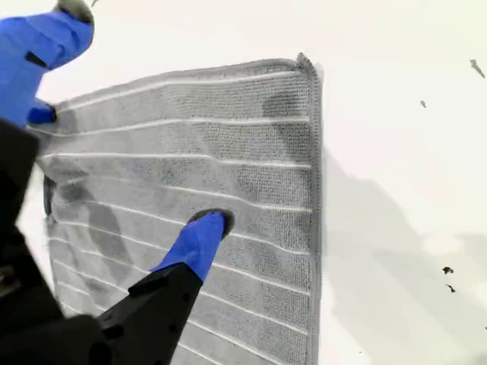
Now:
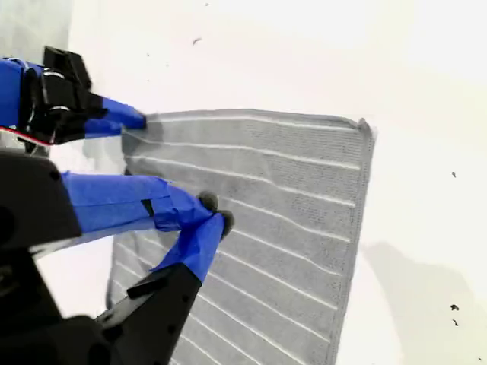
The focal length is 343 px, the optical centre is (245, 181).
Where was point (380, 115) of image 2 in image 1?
[323, 48]
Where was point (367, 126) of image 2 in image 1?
[308, 63]
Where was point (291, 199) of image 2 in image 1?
[237, 173]
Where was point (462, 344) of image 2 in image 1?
[462, 313]
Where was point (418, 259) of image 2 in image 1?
[395, 219]
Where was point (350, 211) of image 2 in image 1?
[306, 174]
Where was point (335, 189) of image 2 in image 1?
[285, 151]
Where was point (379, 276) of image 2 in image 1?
[352, 247]
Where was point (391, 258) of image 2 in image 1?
[363, 223]
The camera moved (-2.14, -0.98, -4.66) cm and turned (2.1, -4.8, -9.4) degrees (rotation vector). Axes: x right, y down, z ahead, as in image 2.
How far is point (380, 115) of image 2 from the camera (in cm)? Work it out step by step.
Match in image 1: (323, 48)
Lens distortion: small
With the camera's turn undone = (323, 48) rotated by (-2.1, 4.8, 9.4) degrees = (373, 76)
Disparity in y = 76 − 115 = -39 px
Pixels from centre = 76 − 181 = -105 px
Depth = (focal length × move down − pixels from centre × move ahead) ÷ disparity = (343 × (-0.98) − (-105) × (-4.66)) ÷ (-39) = (-336.14 − 489.3) ÷ (-39) = -825.44 ÷ (-39) = 21.2 cm
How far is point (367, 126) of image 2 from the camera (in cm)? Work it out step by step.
Match in image 1: (308, 63)
Lens distortion: small
With the camera's turn undone = (308, 63) rotated by (-2.1, 4.8, 9.4) degrees = (355, 89)
Disparity in y = 89 − 126 = -37 px
Pixels from centre = 89 − 181 = -92 px
Depth = (focal length × move down − pixels from centre × move ahead) ÷ disparity = (343 × (-0.98) − (-92) × (-4.66)) ÷ (-37) = (-336.14 − 428.72) ÷ (-37) = -764.86 ÷ (-37) = 20.7 cm
